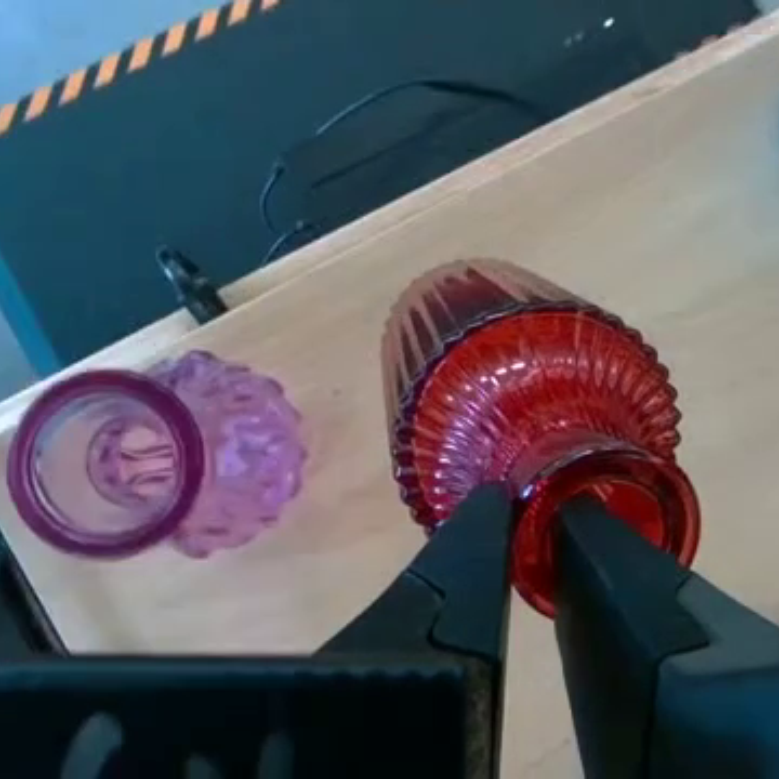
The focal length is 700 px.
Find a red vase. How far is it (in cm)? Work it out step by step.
Location: (526, 381)
Opposite edges: (394, 460), (674, 405)
Span in the image = sqrt((674 - 394)**2 + (460 - 405)**2) = 285 px
True span ~ 5.1 cm
Depth = focal length * true span / span in the image = 700 * 5.1 / 285 = 12.5 cm
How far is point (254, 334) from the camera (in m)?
0.250
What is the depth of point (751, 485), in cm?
26.8
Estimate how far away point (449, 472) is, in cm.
12.1
